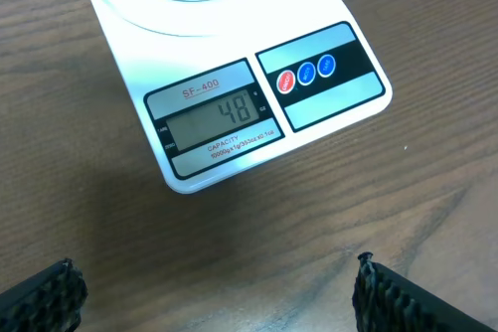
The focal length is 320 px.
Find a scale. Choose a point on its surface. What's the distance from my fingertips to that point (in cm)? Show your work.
Where the fingertips would meet: at (216, 281), depth ≈ 9.5 cm
Scale: at (249, 67), depth ≈ 19.8 cm
Ahead = object depth − fingertip depth = 19.8 − 9.5 = 10.3 cm
Right of the fingertips ≈ 1.9 cm
Down from the fingertips ≈ -9.5 cm
Distance = √(ahead² + right² + down²) = √(10.3² + 1.9² + (-9.5)²) = 14.1 cm
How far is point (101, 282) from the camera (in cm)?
17.6
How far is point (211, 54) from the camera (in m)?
0.20
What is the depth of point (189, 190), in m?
0.18
